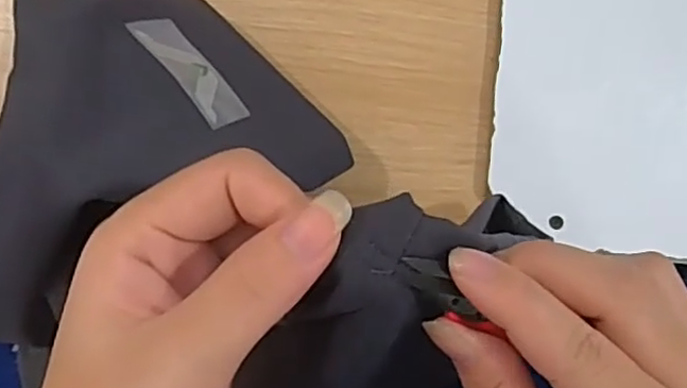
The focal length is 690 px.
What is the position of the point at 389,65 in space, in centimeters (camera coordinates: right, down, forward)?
(2.5, -6.8, 36.8)

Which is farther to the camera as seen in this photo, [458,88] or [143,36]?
[458,88]

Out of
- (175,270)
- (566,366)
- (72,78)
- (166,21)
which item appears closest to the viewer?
(566,366)

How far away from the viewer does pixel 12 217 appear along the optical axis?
0.907ft

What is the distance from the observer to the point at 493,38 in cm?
36.5

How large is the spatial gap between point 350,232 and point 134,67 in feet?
0.470

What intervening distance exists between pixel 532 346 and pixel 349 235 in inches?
2.26

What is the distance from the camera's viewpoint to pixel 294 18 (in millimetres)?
368

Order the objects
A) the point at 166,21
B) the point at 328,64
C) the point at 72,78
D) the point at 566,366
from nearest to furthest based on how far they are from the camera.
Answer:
the point at 566,366
the point at 72,78
the point at 166,21
the point at 328,64

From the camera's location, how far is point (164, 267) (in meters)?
0.200

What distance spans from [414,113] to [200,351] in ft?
0.723

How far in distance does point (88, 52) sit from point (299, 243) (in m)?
0.149

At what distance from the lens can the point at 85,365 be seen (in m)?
0.190

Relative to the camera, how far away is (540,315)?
0.178 metres

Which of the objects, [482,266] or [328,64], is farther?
[328,64]

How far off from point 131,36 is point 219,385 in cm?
16.4

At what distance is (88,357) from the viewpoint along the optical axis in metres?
0.191

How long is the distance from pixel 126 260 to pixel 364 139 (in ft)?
0.624

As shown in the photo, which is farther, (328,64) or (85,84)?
(328,64)

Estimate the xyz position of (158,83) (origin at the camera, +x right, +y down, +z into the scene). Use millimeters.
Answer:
(-72, -44, 288)

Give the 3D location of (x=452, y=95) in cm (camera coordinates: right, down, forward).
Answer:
(5.9, -5.3, 36.8)

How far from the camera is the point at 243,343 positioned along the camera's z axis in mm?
179

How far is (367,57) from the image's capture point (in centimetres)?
36.8
